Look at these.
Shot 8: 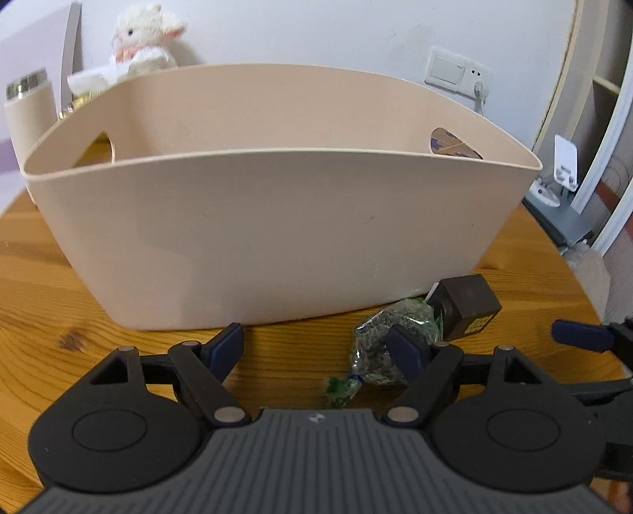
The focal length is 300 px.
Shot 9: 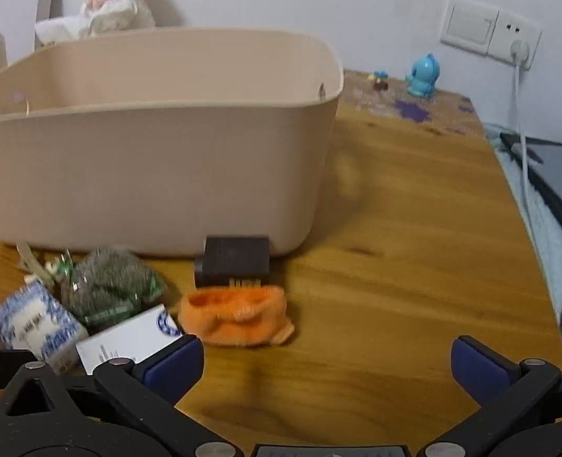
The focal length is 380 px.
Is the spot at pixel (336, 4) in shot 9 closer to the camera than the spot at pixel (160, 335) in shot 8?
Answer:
Nope.
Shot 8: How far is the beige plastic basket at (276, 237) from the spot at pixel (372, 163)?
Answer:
1.8 inches.
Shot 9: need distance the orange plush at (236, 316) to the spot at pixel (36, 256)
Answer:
7.0 inches.
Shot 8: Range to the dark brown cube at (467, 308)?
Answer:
6.5 inches.
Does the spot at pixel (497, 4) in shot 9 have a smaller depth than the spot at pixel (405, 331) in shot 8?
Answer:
Nope.
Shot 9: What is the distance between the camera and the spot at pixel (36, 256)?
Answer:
10.2 inches.
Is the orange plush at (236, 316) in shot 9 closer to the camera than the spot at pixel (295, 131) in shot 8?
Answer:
Yep.
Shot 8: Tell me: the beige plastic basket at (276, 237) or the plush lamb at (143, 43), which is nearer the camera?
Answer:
The beige plastic basket.
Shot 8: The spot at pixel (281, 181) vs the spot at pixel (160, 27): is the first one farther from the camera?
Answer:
Nope.
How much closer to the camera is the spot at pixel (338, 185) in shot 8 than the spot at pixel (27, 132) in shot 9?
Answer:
3.5 inches.
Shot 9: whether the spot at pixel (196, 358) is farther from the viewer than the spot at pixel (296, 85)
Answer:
Nope.
